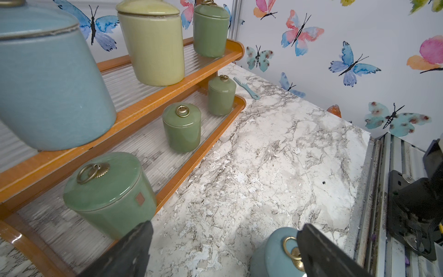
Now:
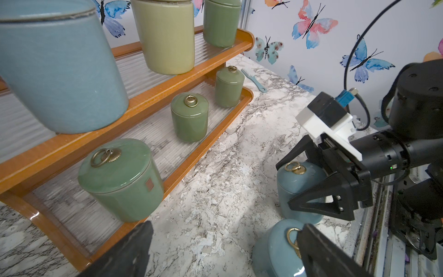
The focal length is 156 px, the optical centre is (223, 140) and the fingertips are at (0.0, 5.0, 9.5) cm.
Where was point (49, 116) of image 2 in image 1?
[29, 134]
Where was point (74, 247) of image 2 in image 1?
[60, 271]
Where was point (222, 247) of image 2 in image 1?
[218, 260]
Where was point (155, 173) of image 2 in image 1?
[146, 186]
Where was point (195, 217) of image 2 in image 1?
[189, 230]
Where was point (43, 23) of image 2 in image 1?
[20, 41]
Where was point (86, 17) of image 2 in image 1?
[68, 33]
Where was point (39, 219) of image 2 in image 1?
[22, 242]
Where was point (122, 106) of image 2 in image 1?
[109, 119]
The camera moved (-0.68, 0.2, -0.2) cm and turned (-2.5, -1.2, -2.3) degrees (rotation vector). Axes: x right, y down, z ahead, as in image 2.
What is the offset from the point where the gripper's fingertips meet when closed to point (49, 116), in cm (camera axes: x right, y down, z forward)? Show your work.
Same point in image 1: (29, 134)
Lens distortion: small
Corrected for the turn = (29, 134) rotated by (2.5, 1.2, 2.3) degrees = (37, 120)
Shift in x = 37 - 49 = -12 px
Pixels from centre = 37 - 223 = -186 px
Depth = (focal length * move right - pixels from centre * move ahead) / shift = (156 * (-0.68) - (-186) * (-0.2)) / (-12) = (-106.08 - 37.2) / (-12) = -143.28 / (-12) = 11.9 cm
Right of the camera: about -13.4 cm
Down from the camera: about -1.7 cm
Offset = (right, down, depth) - fingertips = (-13.4, -1.7, 11.9) - (0.0, 5.0, 9.5) = (-13.4, -6.7, 2.4) cm
Between the fingers? no
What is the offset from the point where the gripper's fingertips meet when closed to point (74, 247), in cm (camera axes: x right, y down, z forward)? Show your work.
Same point in image 1: (60, 271)
Lens distortion: small
Corrected for the turn = (60, 271) rotated by (2.5, 1.2, 2.3) degrees = (67, 251)
Shift in x = 67 - 74 = -7 px, too small to triangulate
Depth: about 18.6 cm
Right of the camera: about -17.9 cm
Down from the camera: about 12.0 cm
Offset = (right, down, depth) - fingertips = (-17.9, 12.0, 18.6) - (0.0, 5.0, 9.5) = (-17.9, 7.0, 9.1) cm
Between the fingers? no
